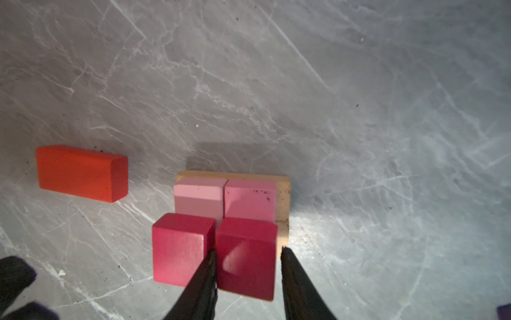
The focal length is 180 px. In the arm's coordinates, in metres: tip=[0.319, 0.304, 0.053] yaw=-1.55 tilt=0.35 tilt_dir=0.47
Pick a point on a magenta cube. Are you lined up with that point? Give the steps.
Magenta cube: at (246, 274)
Where the gripper would land: (248, 257)
Error right in the image ≈ 0.001 m
Error up in the image ≈ -0.002 m
Image right, in the arm's axes = (cos(yaw), sin(yaw)) = (cos(-1.55), sin(-1.55)) = (0.021, -1.000)
Image up, in the arm's axes = (-sin(yaw), cos(yaw)) = (1.000, 0.021)
Move = error right × image right + error up × image up = 0.001 × (0.021, -1.000) + (-0.002) × (1.000, 0.021) = (-0.002, -0.001) m
New position = tip + move = (0.319, 0.304) + (-0.002, -0.001) = (0.317, 0.303) m
Length of the move = √((-0.002)² + (-0.001)²) = 0.002 m
Lined up (within 0.02 m)? 0.002 < 0.02, so yes
